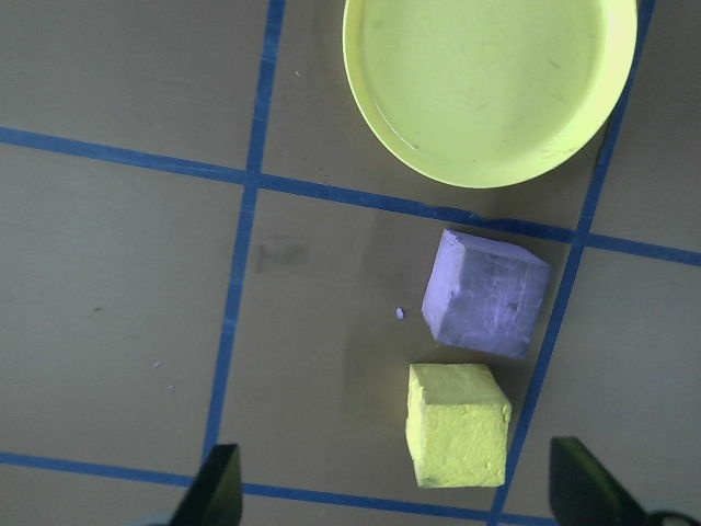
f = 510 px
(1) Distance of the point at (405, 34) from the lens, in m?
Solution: 0.322 m
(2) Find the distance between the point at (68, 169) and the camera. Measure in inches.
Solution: 13.1 in
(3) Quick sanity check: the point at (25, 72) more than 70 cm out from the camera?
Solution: No
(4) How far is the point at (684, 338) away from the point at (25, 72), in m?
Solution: 0.501 m
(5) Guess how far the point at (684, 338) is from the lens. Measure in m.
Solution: 0.391 m
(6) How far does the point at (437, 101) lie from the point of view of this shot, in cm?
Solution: 33.3 cm
